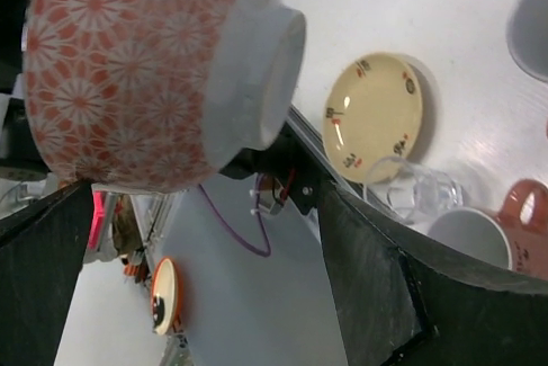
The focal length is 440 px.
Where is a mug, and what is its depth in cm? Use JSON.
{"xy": [506, 242], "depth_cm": 28.7}
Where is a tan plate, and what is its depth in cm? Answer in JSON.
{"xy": [374, 105], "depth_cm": 51.8}
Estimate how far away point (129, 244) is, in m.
1.710
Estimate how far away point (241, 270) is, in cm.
73.2
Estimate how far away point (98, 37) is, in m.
0.120
